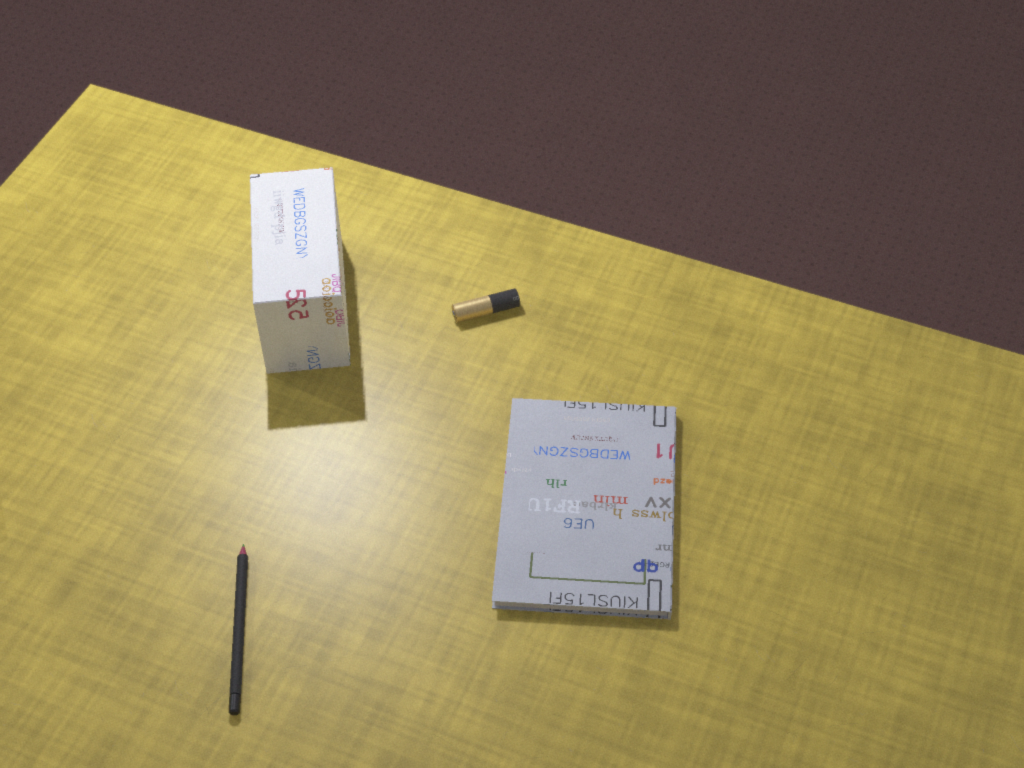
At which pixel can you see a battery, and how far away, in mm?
(485, 305), 1269 mm

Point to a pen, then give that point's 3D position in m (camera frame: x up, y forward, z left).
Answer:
[238,633], at (-0.161, 1.097, 0.176)

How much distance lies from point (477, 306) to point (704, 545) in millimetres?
259

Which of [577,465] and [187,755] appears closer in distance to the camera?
[187,755]

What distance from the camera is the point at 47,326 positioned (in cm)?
127.9

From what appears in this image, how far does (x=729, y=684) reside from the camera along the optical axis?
1.077 m

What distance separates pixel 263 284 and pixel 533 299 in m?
0.212

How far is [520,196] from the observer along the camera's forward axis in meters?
2.423

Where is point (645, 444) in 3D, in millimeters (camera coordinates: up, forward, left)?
(-42, 1188, -93)

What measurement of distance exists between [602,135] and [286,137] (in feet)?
1.525

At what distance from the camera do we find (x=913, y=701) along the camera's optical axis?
106.8 centimetres

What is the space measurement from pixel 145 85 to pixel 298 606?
1640 millimetres

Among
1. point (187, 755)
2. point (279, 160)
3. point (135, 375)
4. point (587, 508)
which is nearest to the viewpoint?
point (187, 755)

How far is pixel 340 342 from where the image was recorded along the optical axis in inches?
48.36

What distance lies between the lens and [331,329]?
47.90 inches

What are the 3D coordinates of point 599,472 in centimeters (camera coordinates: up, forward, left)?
(-6.1, 117.3, -6.0)

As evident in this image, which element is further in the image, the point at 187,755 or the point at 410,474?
the point at 410,474

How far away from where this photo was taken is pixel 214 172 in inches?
54.46

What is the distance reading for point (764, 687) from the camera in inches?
42.35
